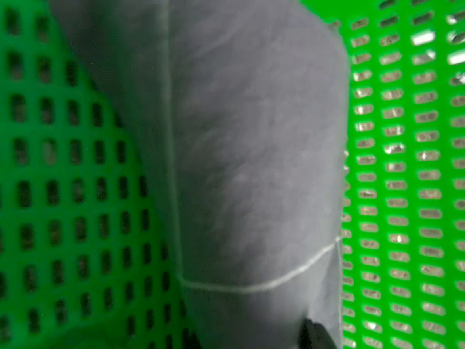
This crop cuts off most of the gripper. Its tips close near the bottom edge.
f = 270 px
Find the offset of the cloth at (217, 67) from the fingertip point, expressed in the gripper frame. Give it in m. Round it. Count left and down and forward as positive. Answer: 0.01, -0.08, 0.00
